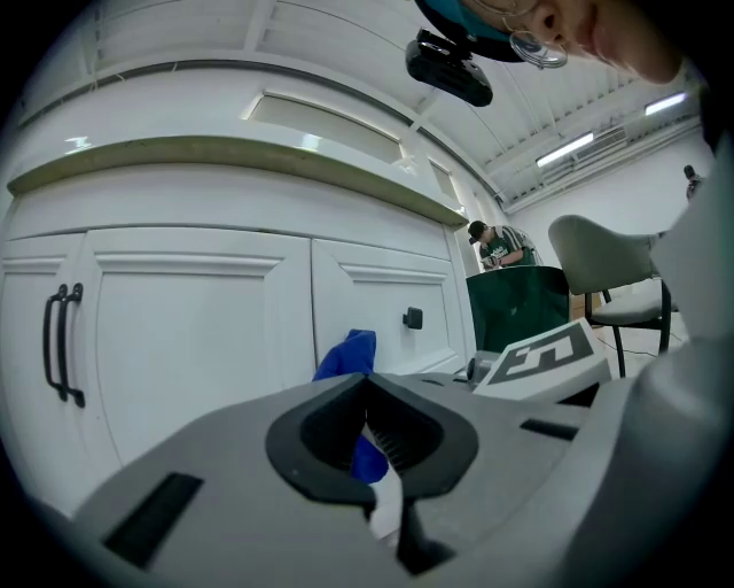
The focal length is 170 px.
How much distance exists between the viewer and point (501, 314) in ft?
2.247

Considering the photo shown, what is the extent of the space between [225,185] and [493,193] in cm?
398.1

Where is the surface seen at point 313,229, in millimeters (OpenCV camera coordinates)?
(-64, -79, 202)

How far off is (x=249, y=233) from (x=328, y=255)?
0.305ft

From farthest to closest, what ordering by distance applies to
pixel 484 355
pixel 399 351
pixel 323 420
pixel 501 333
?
pixel 501 333
pixel 399 351
pixel 484 355
pixel 323 420

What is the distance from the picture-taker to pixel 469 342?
0.325m

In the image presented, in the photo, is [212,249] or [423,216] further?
[423,216]

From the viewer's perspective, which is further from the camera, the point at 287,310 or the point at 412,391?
the point at 287,310

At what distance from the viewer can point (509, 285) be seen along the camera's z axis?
0.648m

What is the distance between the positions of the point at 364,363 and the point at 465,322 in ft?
0.872

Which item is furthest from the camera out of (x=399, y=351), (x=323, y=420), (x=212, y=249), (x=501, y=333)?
(x=501, y=333)

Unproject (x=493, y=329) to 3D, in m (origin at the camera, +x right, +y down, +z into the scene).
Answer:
(0.615, 0.174, 0.715)

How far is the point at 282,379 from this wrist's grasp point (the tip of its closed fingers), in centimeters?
10.8

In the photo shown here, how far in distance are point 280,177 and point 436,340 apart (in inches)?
13.55

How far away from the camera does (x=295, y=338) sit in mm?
170

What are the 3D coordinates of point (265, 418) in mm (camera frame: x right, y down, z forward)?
(-40, 50, 54)

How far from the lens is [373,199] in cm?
26.4

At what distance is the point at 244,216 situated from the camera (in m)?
0.163

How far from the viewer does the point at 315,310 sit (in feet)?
0.607

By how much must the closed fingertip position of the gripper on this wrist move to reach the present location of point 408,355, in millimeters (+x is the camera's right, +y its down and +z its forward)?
(57, 40, 137)

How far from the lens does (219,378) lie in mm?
128

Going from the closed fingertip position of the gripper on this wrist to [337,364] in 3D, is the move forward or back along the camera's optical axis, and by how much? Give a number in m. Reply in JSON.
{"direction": "forward", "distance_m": 0.042}

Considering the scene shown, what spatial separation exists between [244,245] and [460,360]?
0.388 m

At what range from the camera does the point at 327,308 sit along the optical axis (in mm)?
192

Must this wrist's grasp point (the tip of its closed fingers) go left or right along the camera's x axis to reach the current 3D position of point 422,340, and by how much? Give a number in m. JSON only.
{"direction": "right", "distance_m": 0.084}

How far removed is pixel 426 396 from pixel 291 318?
0.478 ft

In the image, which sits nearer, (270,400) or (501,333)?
(270,400)
